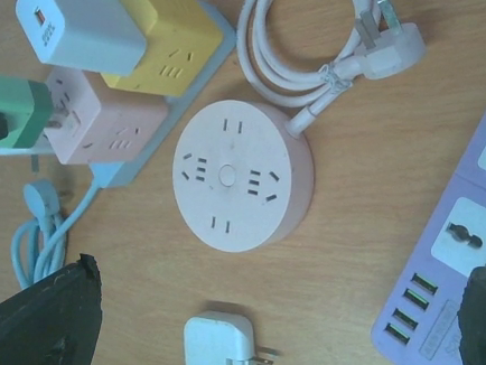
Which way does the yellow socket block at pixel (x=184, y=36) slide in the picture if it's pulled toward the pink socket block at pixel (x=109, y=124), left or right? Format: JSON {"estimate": "left"}
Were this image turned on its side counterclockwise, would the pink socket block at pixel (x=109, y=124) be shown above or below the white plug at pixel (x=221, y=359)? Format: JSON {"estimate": "below"}
